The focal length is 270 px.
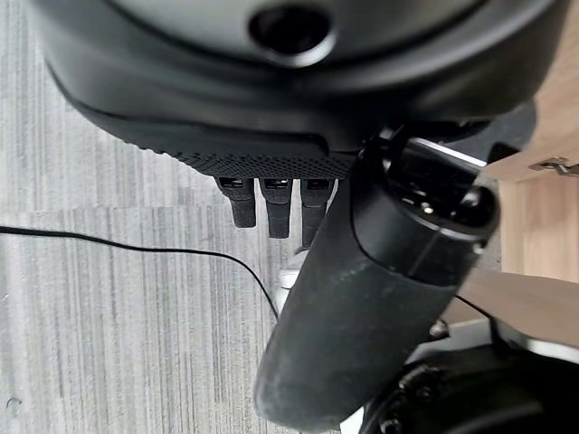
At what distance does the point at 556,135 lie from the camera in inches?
14.21

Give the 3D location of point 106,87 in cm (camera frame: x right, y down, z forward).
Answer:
(-3.7, -2.6, 5.1)

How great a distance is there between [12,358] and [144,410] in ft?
1.108

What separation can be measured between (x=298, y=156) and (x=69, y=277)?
0.795 m

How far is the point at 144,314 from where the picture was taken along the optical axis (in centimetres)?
63.3

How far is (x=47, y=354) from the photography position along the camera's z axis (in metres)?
0.630

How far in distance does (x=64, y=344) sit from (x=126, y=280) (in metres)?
0.207

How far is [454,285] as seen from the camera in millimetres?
62

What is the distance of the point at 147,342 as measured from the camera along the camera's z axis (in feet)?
2.073

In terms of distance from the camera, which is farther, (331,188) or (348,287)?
(331,188)

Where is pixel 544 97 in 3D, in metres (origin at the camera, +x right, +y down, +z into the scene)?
(0.266, -0.143, 0.300)

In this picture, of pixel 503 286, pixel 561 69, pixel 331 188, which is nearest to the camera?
pixel 503 286

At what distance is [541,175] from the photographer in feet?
1.556

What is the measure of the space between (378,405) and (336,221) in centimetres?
6.1

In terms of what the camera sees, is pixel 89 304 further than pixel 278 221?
Yes

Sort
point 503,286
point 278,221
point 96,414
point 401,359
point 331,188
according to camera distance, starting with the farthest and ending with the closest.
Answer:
point 96,414 → point 278,221 → point 331,188 → point 503,286 → point 401,359

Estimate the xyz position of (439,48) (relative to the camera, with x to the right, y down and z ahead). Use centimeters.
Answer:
(2.2, -2.9, 4.5)

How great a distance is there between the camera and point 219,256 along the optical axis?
63.6 cm

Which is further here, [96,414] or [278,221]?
[96,414]

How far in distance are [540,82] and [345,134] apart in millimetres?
40

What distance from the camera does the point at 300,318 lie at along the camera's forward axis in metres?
0.081

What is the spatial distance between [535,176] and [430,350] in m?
0.564

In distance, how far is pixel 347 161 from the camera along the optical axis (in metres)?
0.071
